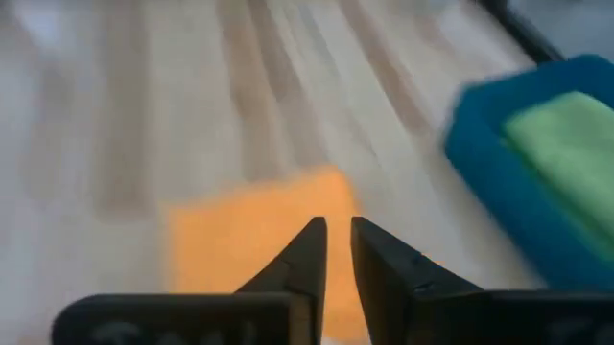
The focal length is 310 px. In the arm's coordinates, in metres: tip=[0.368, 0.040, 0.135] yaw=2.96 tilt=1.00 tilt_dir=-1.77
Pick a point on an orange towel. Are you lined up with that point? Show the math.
Orange towel: at (231, 231)
Going straight down, the gripper lands at: (317, 321)
Gap right in the image: about -0.073 m
Gap up in the image: about 0.071 m
Image right, in the arm's axes = (cos(yaw), sin(yaw)) = (cos(2.96), sin(2.96)) = (-0.984, 0.181)
Image up, in the arm's axes = (-sin(yaw), cos(yaw)) = (-0.181, -0.984)
Move = gap right * image right + gap up * image up = -0.073 * (-0.984, 0.181) + 0.071 * (-0.181, -0.984) = (0.059, -0.083) m
New position = tip + move = (0.368, 0.040) + (0.059, -0.083) = (0.427, -0.043) m
Distance to move = sqrt(0.059^2 + (-0.083)^2) = 0.102 m
Lined up (within 0.02 m)? 0.102 >= 0.02, so no
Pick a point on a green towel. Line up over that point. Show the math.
Green towel: at (559, 133)
Going straight down, the gripper lands at: (317, 321)
Gap right in the image: about 0.214 m
Gap up in the image: about 0.142 m
Image right, in the arm's axes = (cos(yaw), sin(yaw)) = (cos(2.96), sin(2.96)) = (-0.984, 0.181)
Image up, in the arm's axes = (-sin(yaw), cos(yaw)) = (-0.181, -0.984)
Move = gap right * image right + gap up * image up = 0.214 * (-0.984, 0.181) + 0.142 * (-0.181, -0.984) = (-0.236, -0.101) m
New position = tip + move = (0.368, 0.040) + (-0.236, -0.101) = (0.132, -0.061) m
Distance to move = sqrt((-0.236)^2 + (-0.101)^2) = 0.257 m
Lined up before the move (within 0.02 m)? 0.257 >= 0.02, so no
